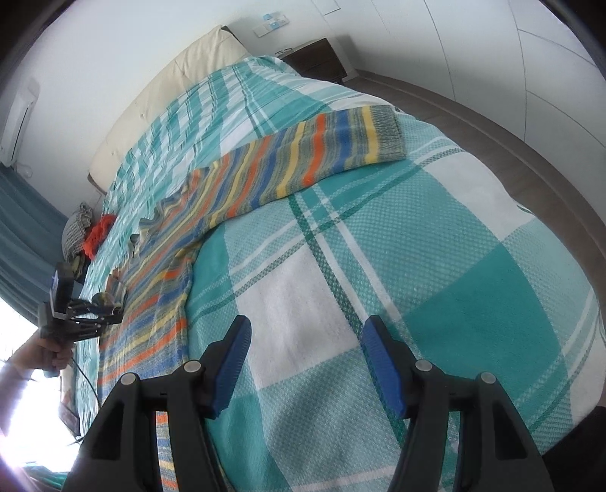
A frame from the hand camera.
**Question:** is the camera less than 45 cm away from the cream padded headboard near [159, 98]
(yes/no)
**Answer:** No.

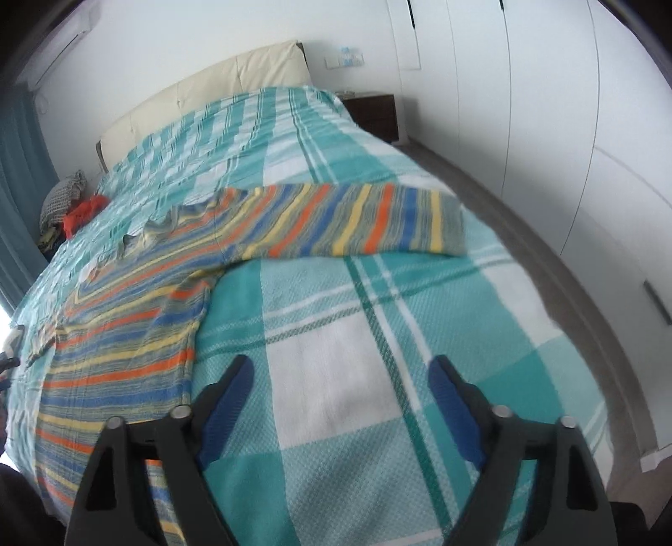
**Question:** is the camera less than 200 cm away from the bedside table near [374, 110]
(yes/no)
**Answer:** Yes.

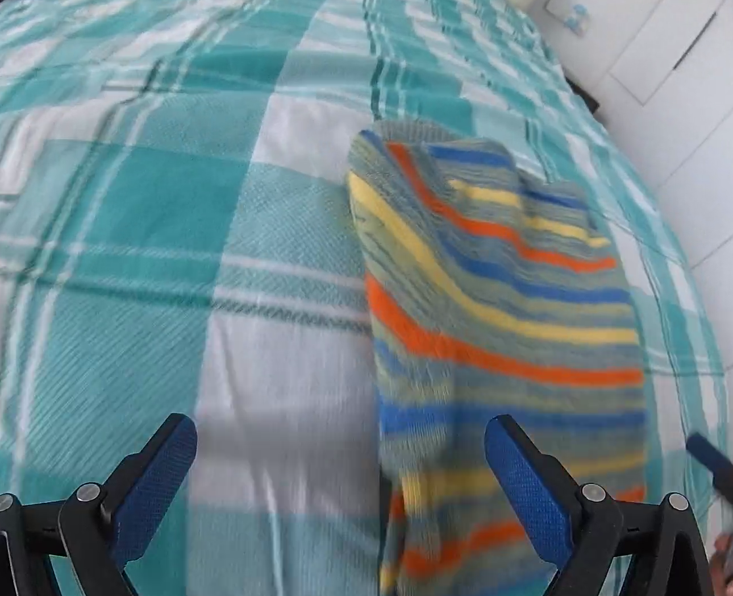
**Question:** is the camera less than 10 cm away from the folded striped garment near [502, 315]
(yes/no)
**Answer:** No.

